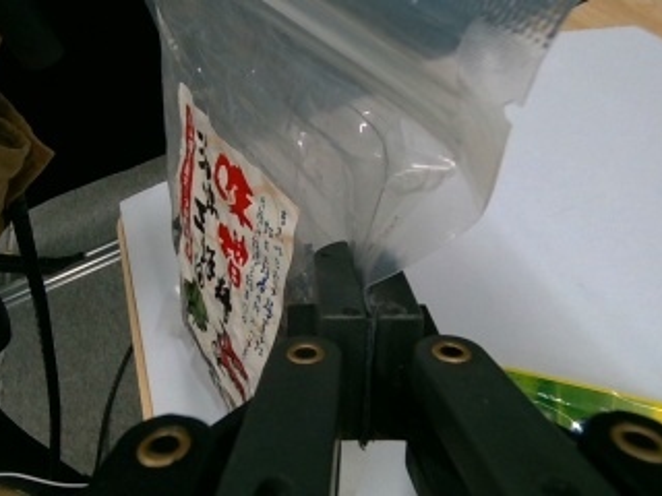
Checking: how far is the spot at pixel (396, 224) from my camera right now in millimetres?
Approximately 118 mm.

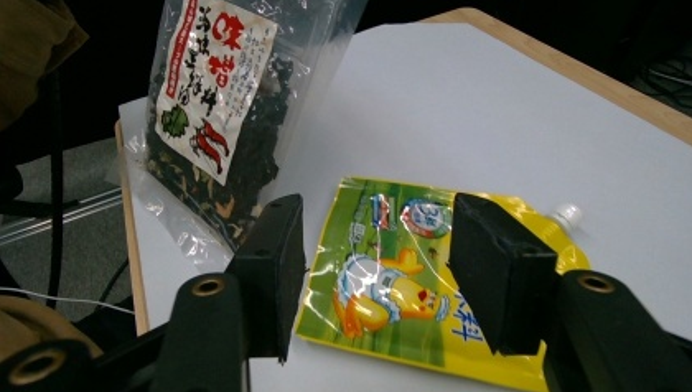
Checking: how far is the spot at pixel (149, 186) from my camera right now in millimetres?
Approximately 359 mm.

